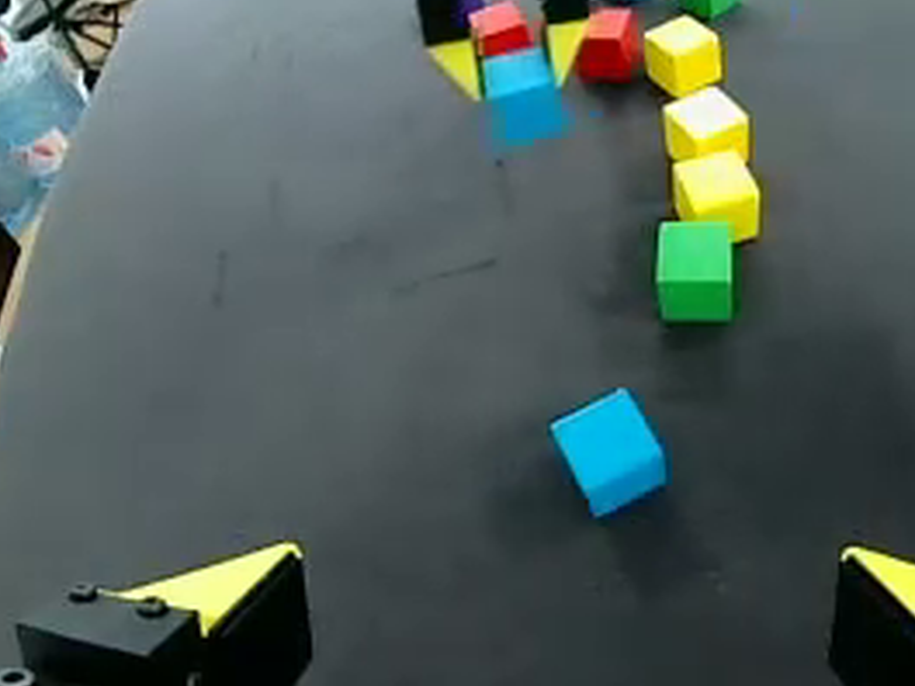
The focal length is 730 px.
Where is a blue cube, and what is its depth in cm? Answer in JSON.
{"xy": [608, 441], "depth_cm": 25.0}
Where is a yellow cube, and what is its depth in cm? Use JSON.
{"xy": [715, 188], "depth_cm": 30.7}
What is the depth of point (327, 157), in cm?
41.2
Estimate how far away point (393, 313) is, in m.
0.336
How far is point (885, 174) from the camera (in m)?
0.335
